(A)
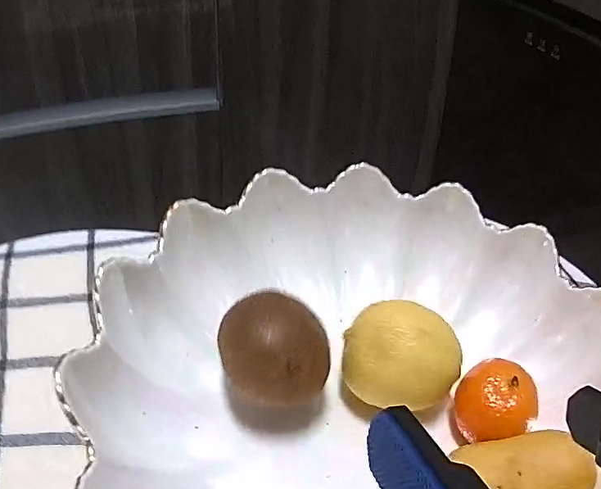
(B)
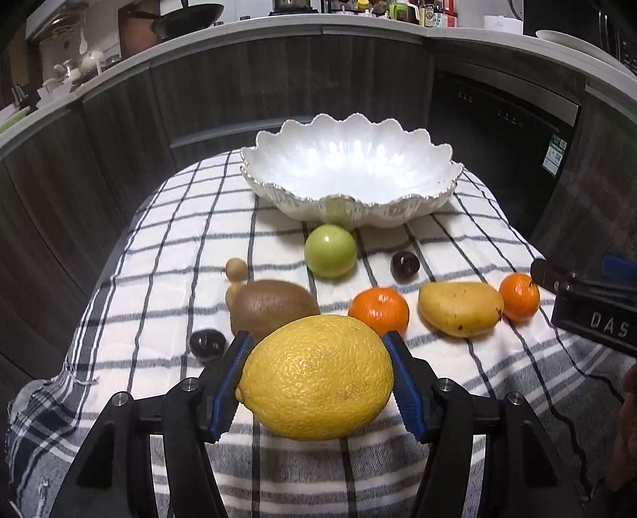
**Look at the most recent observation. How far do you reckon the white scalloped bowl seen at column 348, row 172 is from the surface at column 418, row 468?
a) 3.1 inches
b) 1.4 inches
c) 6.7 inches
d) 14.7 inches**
d)

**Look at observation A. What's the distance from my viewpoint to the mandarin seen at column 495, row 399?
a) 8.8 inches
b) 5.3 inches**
a)

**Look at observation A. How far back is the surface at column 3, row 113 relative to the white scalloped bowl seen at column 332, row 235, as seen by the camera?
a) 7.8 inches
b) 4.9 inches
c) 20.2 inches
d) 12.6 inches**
d)

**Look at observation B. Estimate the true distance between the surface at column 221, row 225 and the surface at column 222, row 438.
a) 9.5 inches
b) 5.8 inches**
a)

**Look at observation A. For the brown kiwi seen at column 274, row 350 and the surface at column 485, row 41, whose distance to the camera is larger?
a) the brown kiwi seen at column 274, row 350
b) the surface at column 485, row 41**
b)

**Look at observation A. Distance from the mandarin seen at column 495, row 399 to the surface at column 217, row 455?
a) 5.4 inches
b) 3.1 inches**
a)

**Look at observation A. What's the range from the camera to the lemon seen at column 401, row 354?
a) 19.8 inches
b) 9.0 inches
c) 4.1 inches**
b)

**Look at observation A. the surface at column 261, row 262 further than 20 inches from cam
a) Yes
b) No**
b)

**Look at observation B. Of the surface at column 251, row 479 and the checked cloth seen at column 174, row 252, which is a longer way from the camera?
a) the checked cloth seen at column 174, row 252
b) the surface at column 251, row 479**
a)

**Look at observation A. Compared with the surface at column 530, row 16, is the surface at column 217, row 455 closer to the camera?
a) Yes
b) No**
a)

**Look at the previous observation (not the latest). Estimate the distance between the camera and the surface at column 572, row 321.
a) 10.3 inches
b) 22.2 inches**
a)

